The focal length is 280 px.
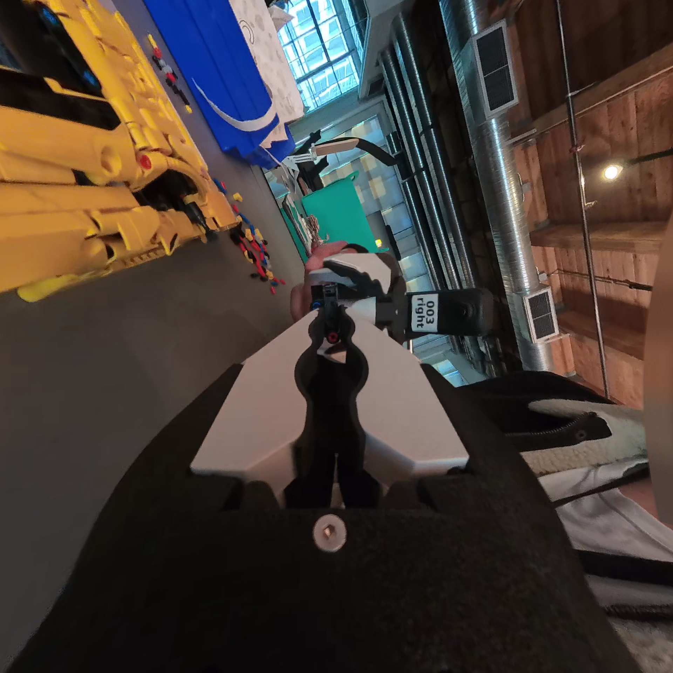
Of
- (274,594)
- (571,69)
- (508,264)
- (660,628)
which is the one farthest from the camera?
(508,264)

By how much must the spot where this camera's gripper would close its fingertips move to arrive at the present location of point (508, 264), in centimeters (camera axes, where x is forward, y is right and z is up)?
(349.6, 221.7, 92.1)

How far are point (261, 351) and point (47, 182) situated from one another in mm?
80

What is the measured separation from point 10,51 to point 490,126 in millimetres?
3976

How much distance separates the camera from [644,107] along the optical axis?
2306mm

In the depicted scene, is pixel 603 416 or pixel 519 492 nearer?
pixel 519 492

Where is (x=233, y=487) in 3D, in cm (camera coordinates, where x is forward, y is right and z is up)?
(6.0, -2.2, -3.2)

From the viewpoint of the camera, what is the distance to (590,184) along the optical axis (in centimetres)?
302.8

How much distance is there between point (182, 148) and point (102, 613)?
0.17 meters

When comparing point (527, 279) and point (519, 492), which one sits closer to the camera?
point (519, 492)

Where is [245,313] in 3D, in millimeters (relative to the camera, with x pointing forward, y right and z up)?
(292, -95, 23)

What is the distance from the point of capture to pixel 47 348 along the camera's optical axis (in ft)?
0.37

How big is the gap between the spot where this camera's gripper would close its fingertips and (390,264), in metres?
0.12

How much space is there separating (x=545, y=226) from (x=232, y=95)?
15.380ft

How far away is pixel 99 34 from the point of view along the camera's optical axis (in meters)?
0.11

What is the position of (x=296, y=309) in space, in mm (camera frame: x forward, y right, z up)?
(275, -39, 26)

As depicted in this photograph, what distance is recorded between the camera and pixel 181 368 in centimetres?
17.6

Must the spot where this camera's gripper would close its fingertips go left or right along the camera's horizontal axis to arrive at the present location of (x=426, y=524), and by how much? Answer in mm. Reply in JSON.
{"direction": "right", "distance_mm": 16}

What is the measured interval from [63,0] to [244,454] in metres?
0.16

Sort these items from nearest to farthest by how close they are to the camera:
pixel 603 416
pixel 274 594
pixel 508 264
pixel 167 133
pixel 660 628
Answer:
pixel 274 594, pixel 167 133, pixel 660 628, pixel 603 416, pixel 508 264

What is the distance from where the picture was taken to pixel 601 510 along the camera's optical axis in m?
0.23

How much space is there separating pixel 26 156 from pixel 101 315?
3.11 inches

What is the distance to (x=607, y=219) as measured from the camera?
3.01m

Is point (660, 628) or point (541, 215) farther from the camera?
point (541, 215)

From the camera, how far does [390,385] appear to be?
3.41 inches

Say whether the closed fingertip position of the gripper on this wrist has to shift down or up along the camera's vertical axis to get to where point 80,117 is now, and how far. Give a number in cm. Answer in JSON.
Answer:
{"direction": "up", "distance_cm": 5.5}

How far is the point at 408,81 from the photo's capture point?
4830mm
